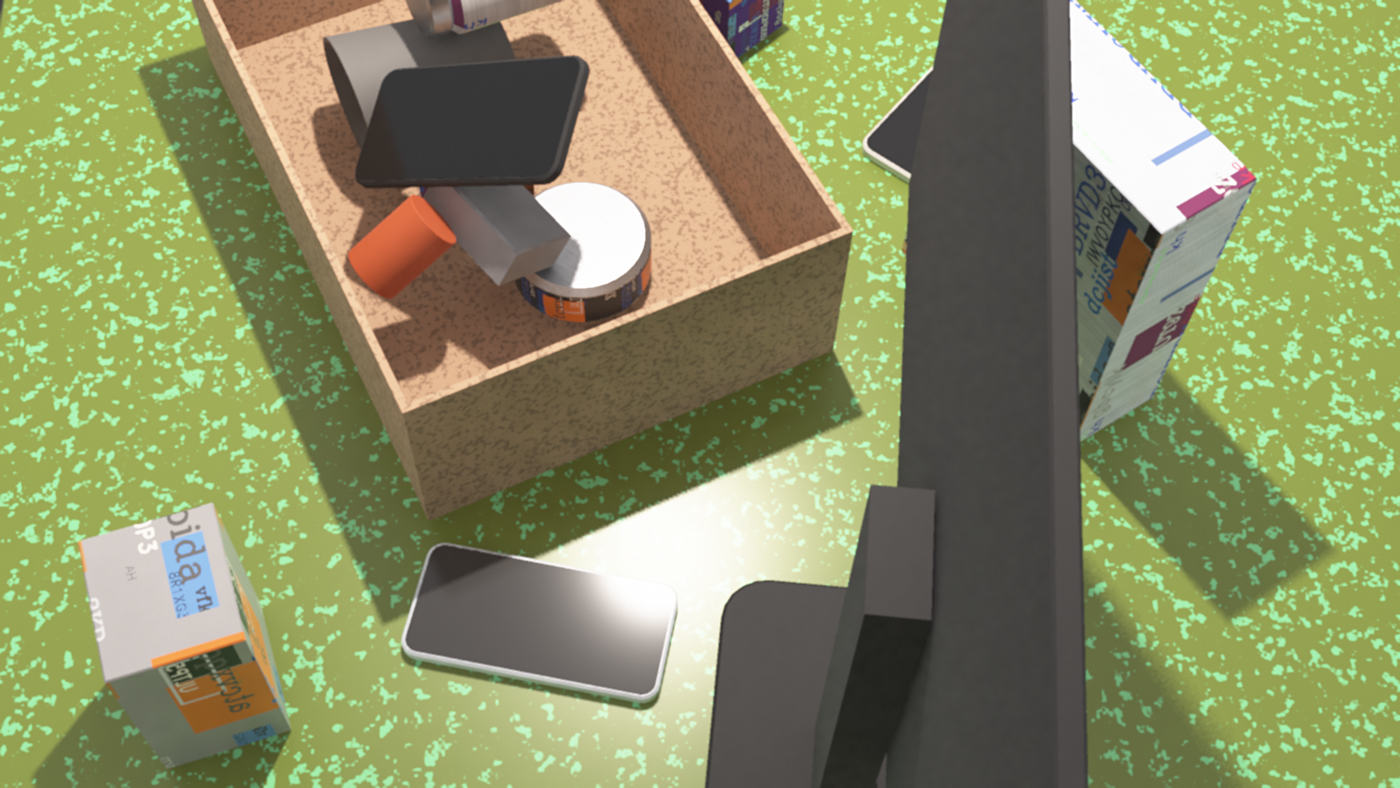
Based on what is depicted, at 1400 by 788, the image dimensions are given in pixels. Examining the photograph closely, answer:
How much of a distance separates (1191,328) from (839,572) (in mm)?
276

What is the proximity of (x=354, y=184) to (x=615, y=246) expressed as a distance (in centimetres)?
18.4

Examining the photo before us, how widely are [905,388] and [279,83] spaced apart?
19.91 inches

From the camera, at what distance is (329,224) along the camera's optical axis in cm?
107.6

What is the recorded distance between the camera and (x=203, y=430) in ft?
3.289

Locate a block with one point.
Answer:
[501, 228]

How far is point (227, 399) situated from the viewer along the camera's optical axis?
101.4 cm

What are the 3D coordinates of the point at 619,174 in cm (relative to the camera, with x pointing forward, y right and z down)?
(110.1, -5.1, -13.9)

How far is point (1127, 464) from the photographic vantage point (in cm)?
100.5

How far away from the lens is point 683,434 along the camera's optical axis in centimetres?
100.9

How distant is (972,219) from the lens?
0.647 m

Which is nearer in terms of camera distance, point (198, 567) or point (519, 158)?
point (198, 567)

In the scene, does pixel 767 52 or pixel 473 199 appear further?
pixel 767 52

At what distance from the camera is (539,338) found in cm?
103.7

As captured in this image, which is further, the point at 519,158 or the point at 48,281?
the point at 48,281

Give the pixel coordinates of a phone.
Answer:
(473, 124)

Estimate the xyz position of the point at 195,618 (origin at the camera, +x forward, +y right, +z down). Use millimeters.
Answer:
(812, -236, 105)

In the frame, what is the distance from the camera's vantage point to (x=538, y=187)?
1095 mm
